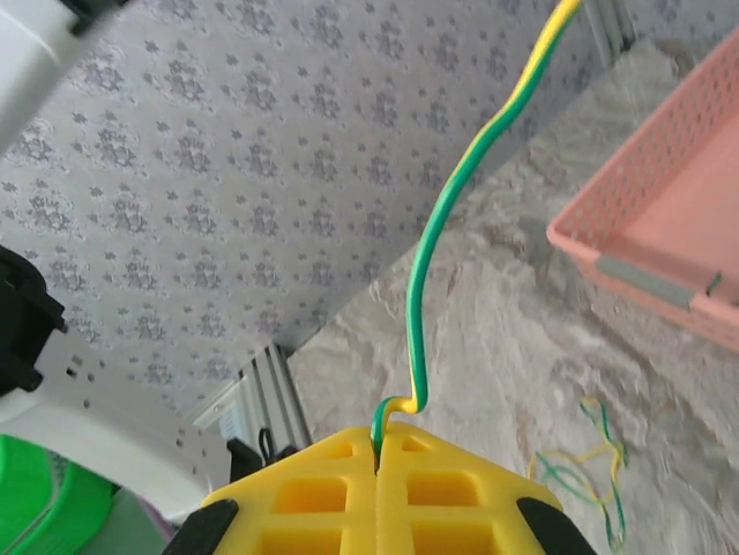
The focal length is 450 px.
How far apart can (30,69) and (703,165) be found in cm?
55.4

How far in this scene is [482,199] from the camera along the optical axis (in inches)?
25.36

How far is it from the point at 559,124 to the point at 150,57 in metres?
0.538

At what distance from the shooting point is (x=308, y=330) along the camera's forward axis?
30.07 inches

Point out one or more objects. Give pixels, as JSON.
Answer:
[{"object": "yellow-green cable", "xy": [440, 216]}]

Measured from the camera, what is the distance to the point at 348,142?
2.083 ft

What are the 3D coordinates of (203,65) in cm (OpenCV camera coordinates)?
(-19.8, -25.1, 52.9)

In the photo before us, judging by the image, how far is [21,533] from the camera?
2.054 ft

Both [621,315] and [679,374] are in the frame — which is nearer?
[679,374]

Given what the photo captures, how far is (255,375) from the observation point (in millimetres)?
719

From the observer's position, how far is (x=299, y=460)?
0.076m

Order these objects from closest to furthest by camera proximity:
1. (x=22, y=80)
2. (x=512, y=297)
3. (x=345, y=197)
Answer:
(x=22, y=80) < (x=512, y=297) < (x=345, y=197)

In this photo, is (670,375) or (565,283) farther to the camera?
(565,283)

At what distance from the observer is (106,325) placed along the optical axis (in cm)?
63.5

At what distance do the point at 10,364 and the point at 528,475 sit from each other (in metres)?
0.384

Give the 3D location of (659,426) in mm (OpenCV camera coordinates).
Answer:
(226, 116, 350)

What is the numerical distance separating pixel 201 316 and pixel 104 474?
36.7 cm

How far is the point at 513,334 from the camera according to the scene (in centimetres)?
47.9
